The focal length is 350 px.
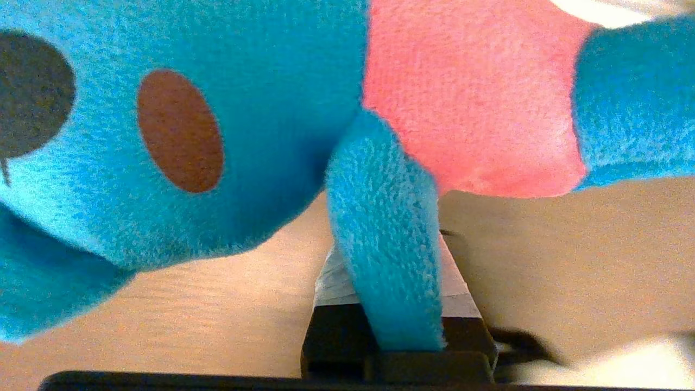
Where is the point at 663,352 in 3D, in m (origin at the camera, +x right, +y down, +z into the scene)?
(0.838, 0.407, 0.931)

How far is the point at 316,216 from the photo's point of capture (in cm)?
64.7

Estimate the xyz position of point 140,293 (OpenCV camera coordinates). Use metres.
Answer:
(-0.376, 0.168, 0.627)

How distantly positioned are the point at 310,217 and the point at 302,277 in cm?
12.6

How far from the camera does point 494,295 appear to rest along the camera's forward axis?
2.662ft

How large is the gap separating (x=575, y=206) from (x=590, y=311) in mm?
296

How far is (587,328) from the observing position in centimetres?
88.9

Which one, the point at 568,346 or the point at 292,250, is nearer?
the point at 292,250

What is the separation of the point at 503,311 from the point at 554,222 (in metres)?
0.239

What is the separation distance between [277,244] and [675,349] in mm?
1092

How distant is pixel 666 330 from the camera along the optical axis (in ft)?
3.077

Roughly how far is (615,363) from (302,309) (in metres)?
0.847

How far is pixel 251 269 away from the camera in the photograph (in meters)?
0.658

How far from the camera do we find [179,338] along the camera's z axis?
2.210ft

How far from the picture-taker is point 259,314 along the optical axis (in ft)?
2.269

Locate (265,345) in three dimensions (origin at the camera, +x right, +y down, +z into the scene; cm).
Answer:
(-17.1, 29.7, 71.5)

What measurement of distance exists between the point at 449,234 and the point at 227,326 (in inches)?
19.27

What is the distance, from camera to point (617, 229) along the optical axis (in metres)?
0.846

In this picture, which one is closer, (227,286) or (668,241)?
(227,286)

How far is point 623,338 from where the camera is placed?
915 mm
